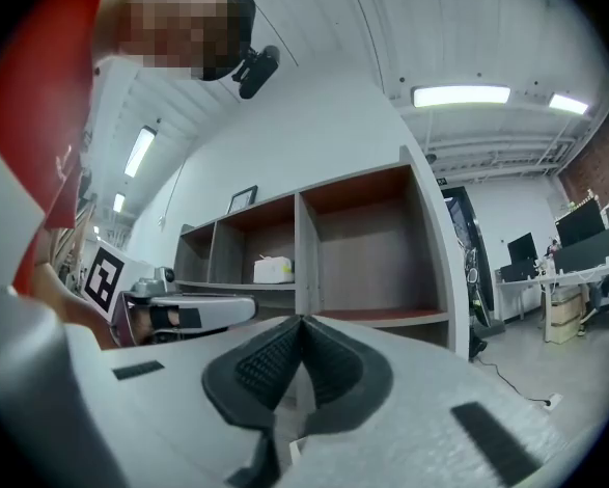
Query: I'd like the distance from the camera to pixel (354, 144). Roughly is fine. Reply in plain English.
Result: I'd estimate 480 millimeters.
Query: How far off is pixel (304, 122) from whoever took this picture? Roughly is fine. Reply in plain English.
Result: Estimated at 644 millimeters.
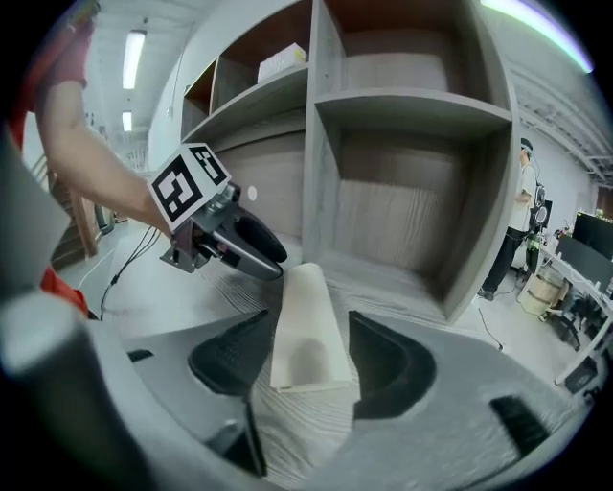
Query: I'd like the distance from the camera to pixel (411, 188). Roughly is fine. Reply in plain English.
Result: I'd estimate 231 millimeters.
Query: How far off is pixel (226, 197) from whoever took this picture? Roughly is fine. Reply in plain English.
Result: Estimated at 173 millimeters.
